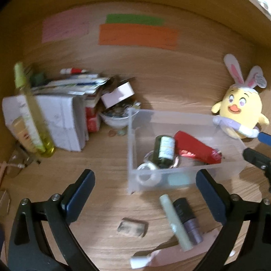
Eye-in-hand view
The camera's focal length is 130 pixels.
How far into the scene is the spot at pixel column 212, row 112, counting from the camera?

around 41.6 cm

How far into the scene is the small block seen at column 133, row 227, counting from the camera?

around 15.5 cm

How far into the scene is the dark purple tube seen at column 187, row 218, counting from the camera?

around 14.6 cm

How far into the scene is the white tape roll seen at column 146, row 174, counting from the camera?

around 16.1 cm

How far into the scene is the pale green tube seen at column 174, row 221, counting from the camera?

around 15.1 cm

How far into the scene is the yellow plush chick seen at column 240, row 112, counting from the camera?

around 27.2 cm

